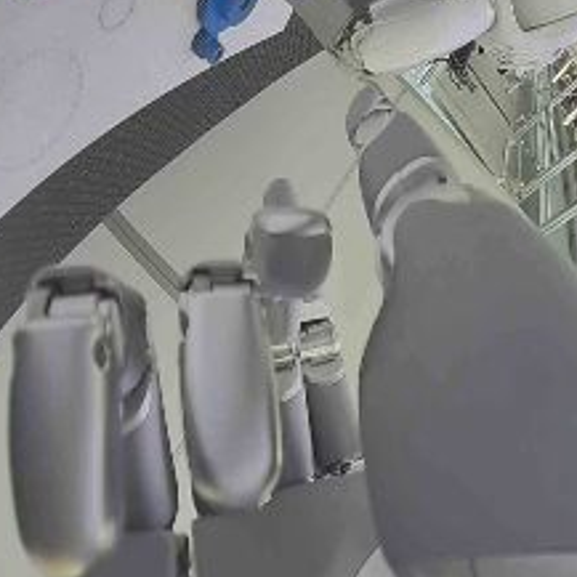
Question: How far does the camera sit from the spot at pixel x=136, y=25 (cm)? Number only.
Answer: 19.8

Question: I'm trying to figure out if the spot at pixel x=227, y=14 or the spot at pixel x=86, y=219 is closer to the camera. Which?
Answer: spot at pixel x=227, y=14

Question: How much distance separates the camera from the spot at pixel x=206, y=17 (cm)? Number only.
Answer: 23.6

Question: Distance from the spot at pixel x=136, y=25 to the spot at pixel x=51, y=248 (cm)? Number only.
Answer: 18.0

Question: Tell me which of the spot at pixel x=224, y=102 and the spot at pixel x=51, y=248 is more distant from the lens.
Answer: spot at pixel x=224, y=102

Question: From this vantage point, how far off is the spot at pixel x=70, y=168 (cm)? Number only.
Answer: 24.7

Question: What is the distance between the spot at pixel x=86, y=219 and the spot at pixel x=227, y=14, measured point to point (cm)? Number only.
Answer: 19.8

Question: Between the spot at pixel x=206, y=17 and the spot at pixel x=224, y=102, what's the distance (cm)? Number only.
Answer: 20.6

